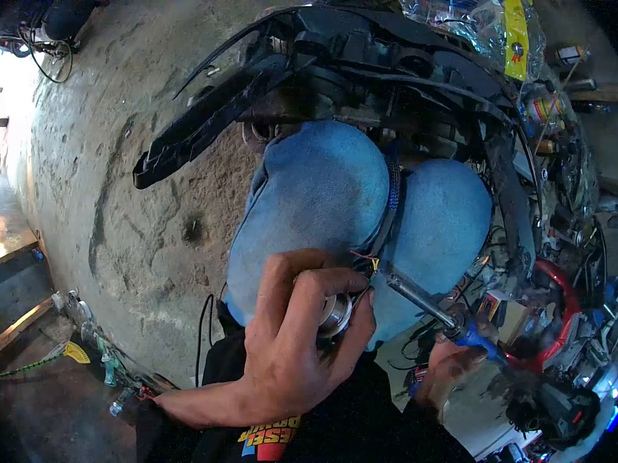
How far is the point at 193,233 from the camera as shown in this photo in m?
0.65

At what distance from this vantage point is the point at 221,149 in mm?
599

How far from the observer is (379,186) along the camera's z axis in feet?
0.54

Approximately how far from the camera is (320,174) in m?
0.16

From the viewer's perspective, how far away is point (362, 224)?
17.3 centimetres

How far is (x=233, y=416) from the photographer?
6.59 inches

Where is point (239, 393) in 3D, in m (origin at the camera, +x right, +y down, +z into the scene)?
(-0.061, 0.145, 0.168)

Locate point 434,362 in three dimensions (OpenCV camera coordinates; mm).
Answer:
(183, 188, 270)

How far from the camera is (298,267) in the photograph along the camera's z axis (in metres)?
0.14

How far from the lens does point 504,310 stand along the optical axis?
0.59 metres

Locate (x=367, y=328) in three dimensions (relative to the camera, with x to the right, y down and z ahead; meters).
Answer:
(0.043, 0.070, 0.158)

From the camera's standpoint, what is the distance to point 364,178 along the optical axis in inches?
6.31

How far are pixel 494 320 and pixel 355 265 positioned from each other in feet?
2.57
